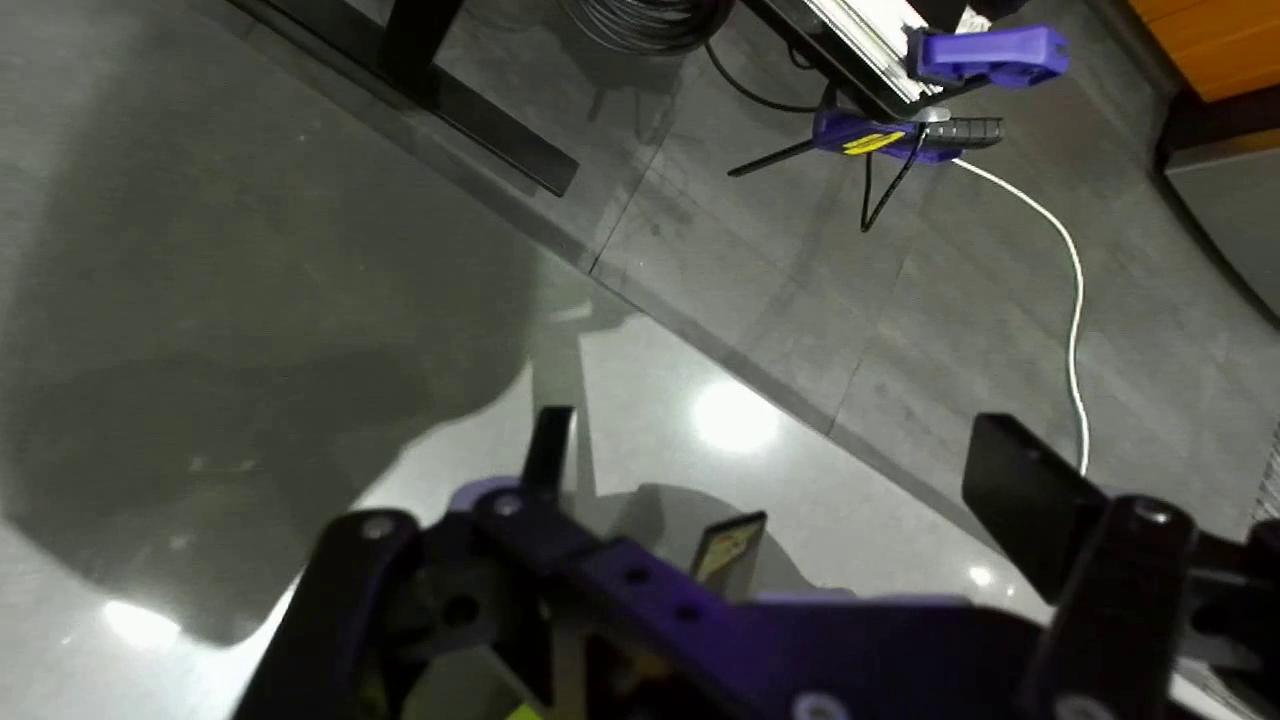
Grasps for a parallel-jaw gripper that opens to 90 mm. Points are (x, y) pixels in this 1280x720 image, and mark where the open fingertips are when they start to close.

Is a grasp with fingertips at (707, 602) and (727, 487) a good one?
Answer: Yes

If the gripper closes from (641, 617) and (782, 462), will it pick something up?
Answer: Yes

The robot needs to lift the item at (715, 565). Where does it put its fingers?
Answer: [[690, 599], [751, 478]]

